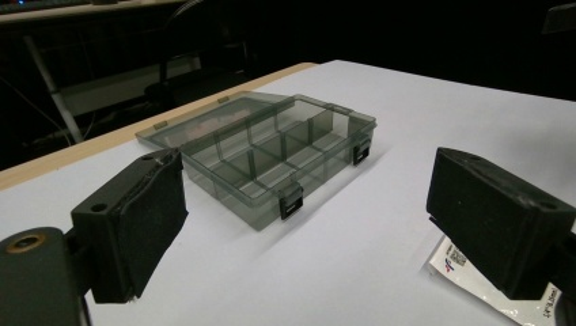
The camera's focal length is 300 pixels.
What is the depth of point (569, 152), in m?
0.349
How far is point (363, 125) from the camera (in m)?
0.369
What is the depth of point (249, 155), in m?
0.311
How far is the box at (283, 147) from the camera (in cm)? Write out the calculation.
True size ≈ 21.9 cm
Edge pixels: (194, 182), (368, 115)
Size in the image = √((368 − 194)² + (182 − 115)²) = 186 px
Depth = focal length × true size ÷ size in the image = 300 × 21.9 ÷ 186 = 35.3 cm
